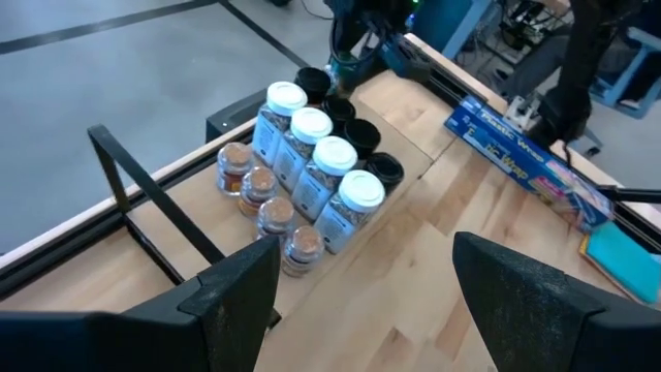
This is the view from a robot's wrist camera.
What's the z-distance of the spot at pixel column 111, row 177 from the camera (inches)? I'd estimate 12.1 inches.
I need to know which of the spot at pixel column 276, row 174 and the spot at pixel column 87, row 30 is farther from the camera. The spot at pixel column 87, row 30 is further away.
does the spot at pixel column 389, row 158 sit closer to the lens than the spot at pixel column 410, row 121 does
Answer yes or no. yes
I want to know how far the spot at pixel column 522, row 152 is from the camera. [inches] That's 25.4 inches.
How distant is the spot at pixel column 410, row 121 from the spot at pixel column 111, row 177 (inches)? Somewhere around 21.3 inches.
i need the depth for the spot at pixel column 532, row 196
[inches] Somewhere near 26.2 inches.
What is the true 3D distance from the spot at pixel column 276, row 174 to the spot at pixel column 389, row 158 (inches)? Close to 5.8 inches.
